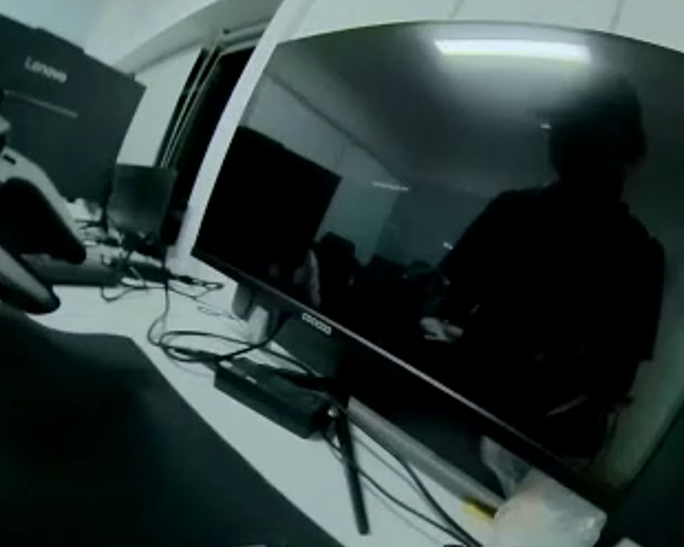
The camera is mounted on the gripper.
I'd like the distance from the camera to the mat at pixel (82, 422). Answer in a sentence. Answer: The mat at pixel (82, 422) sits 20.9 cm from the camera.
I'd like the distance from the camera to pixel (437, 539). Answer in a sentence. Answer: Pixel (437, 539) sits 21.2 cm from the camera.
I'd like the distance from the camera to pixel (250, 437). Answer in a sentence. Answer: Pixel (250, 437) sits 27.8 cm from the camera.
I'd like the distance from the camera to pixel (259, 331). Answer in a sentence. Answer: Pixel (259, 331) sits 54.5 cm from the camera.
